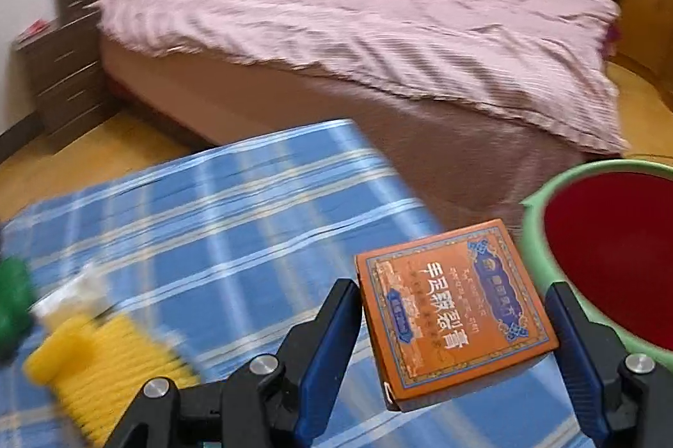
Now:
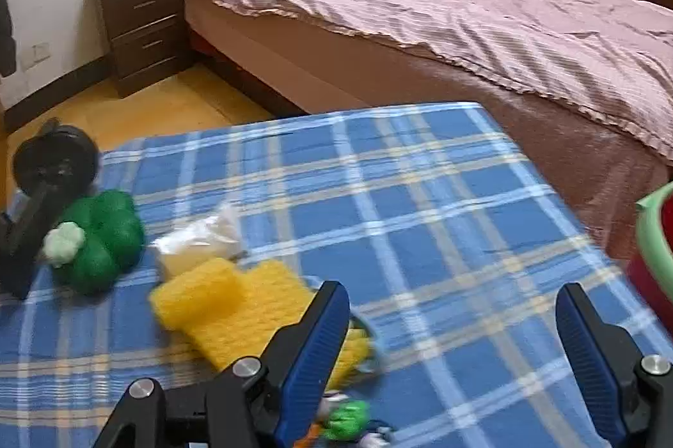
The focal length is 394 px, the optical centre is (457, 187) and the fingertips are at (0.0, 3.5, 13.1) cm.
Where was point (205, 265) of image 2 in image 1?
[64, 324]
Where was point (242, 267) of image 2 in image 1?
[99, 323]
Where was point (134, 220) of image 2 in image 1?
[26, 286]
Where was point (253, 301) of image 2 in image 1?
[100, 355]
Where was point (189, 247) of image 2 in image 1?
[61, 307]
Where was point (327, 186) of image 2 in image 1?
[187, 230]
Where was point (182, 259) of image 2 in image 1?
[54, 320]
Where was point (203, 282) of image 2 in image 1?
[56, 341]
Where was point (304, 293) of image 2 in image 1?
[144, 344]
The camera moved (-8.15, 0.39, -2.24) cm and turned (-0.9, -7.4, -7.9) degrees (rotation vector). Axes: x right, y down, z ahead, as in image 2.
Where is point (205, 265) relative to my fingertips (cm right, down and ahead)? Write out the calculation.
In image 1: (64, 324)
Lens distortion: too large to triangulate
Depth by eye ~ 17.3 cm
Right of the camera ~ -13.2 cm
Down from the camera ~ 4.1 cm
From the fingertips = (right, down, depth) - fingertips = (-13.2, 4.1, 17.3) - (0.0, 3.5, 13.1) = (-13.2, 0.6, 4.2) cm
Between the fingers? no
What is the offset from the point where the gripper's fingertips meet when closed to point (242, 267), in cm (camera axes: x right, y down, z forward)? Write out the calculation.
In image 1: (99, 323)
Lens distortion: too large to triangulate
Depth by eye ~ 24.0 cm
Right of the camera ~ -14.9 cm
Down from the camera ~ 5.5 cm
From the fingertips = (right, down, depth) - fingertips = (-14.9, 5.5, 24.0) - (0.0, 3.5, 13.1) = (-14.9, 2.0, 10.9) cm
Between the fingers? no
